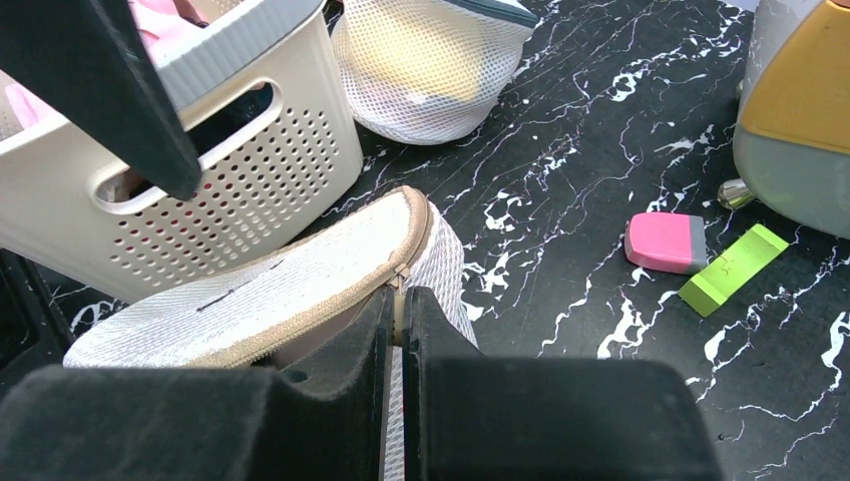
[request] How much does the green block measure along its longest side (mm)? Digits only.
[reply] 78
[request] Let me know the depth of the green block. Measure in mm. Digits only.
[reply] 297
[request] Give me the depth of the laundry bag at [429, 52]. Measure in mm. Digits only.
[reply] 349
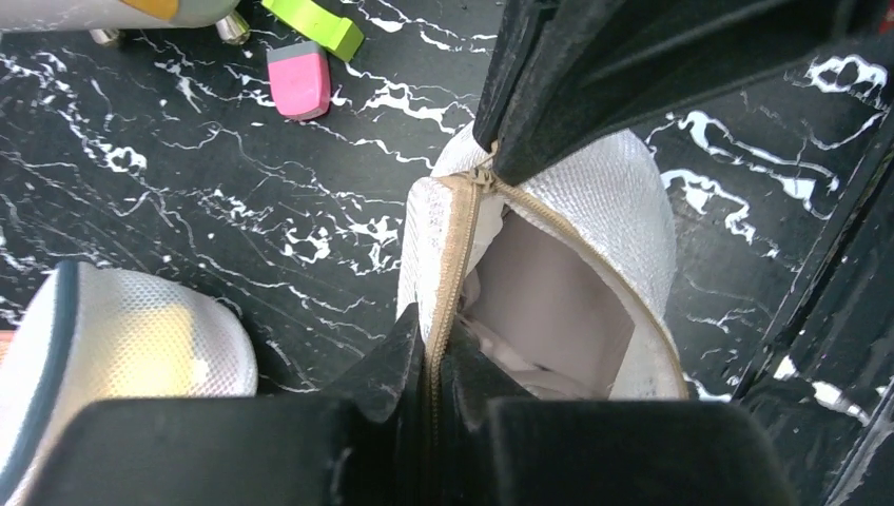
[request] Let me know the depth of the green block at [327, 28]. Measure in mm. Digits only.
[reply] 346
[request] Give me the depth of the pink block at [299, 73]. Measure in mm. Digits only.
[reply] 343
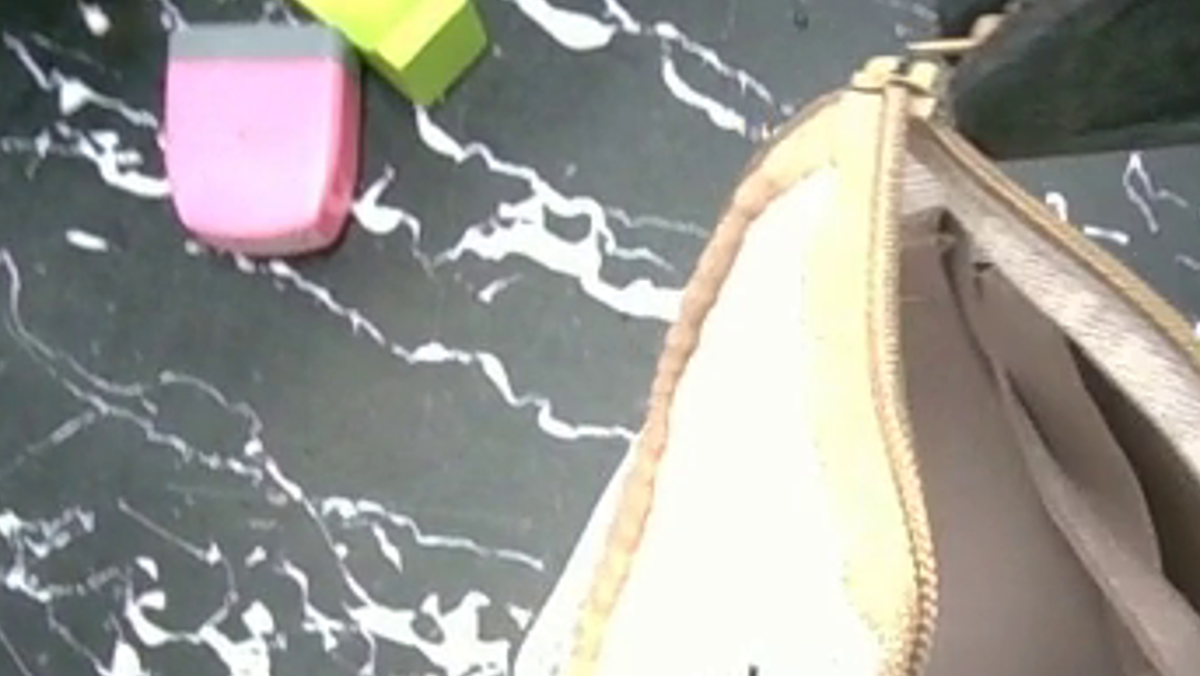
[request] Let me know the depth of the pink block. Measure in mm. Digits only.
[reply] 362
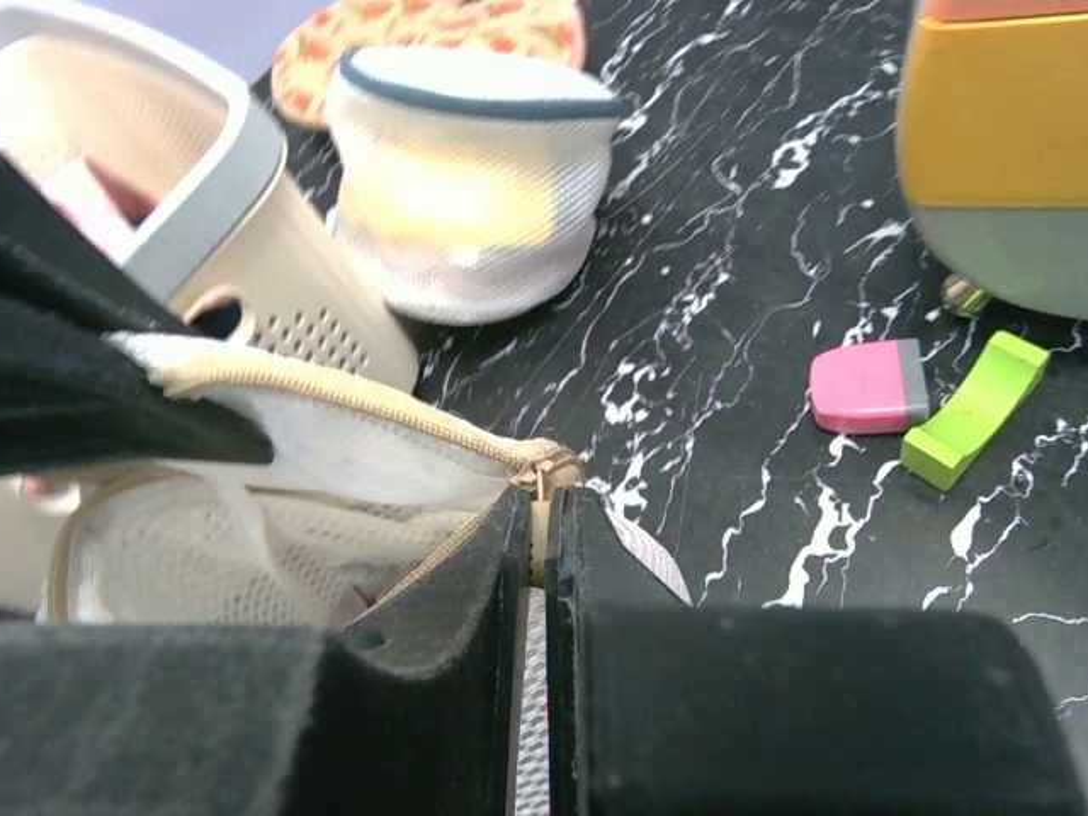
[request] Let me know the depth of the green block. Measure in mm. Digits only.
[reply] 325
